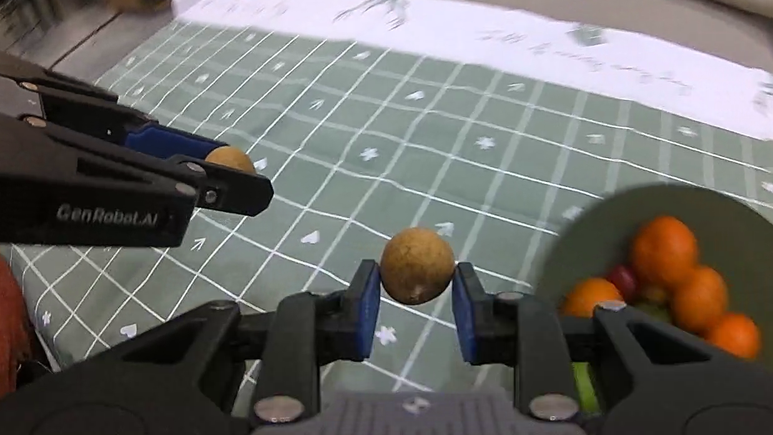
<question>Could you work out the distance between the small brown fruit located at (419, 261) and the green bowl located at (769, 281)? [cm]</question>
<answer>Just about 26.1 cm.</answer>
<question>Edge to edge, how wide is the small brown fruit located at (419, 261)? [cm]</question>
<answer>I'd say 2.4 cm.</answer>
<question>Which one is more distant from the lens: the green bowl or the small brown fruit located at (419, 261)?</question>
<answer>The more distant is the green bowl.</answer>
